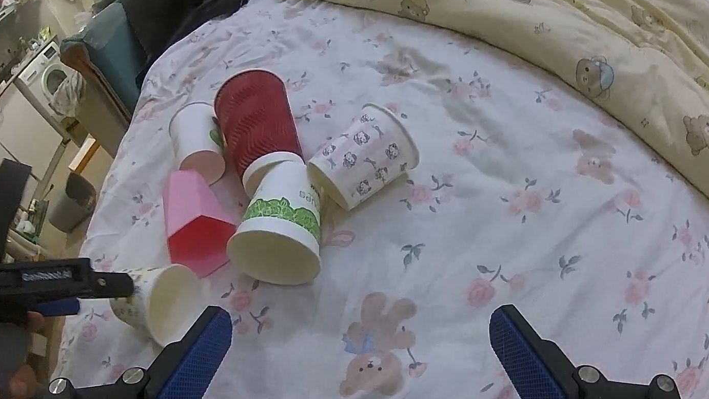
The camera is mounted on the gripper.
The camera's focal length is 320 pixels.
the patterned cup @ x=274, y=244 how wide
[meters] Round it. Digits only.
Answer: 0.06
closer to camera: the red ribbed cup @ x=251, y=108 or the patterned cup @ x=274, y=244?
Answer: patterned cup
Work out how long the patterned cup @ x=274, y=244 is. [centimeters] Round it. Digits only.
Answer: 9
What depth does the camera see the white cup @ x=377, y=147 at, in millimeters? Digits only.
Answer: 238
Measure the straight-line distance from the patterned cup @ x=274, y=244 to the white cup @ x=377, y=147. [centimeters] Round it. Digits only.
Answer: 11
